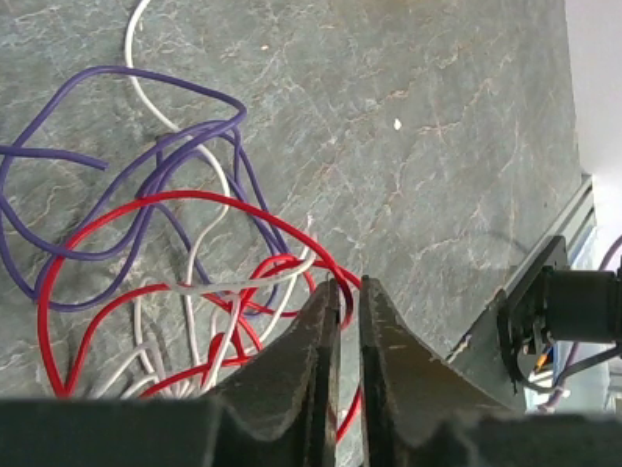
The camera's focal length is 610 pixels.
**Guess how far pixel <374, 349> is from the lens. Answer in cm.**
9.9 cm.

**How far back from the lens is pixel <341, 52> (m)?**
0.287 m.

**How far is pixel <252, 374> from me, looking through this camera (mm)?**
91 mm.

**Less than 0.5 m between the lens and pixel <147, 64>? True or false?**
True.

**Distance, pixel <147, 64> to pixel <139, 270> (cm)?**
6.5 cm.

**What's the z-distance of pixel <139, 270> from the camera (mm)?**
192 mm.

